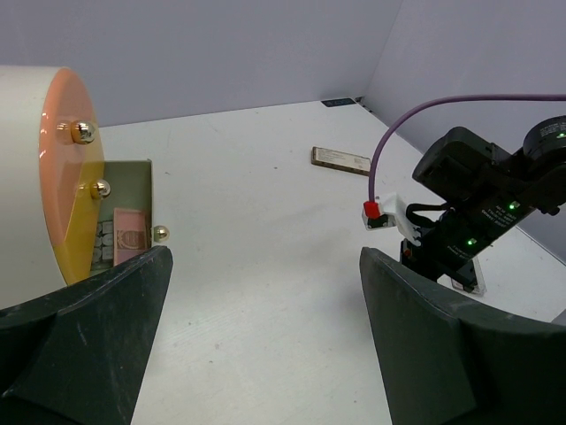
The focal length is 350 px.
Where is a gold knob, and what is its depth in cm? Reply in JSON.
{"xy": [83, 130], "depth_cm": 31.6}
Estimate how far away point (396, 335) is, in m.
0.104
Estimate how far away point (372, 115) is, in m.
0.934
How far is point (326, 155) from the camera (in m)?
0.733
